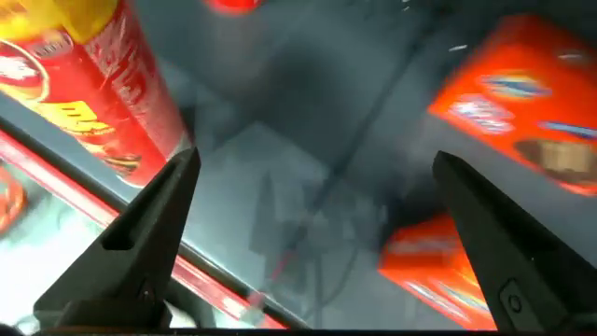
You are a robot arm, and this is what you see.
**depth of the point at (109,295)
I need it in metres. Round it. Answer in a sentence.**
The point at (109,295) sits 0.06 metres from the camera.

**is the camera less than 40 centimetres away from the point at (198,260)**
Yes.

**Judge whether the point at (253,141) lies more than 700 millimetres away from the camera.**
No.

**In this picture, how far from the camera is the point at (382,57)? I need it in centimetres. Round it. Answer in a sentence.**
The range from the camera to the point at (382,57) is 36 centimetres.

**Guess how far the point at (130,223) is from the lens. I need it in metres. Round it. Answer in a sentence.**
Looking through the camera, the point at (130,223) is about 0.09 metres away.

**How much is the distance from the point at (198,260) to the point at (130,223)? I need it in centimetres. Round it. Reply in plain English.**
Straight-line distance, the point at (198,260) to the point at (130,223): 18 centimetres.

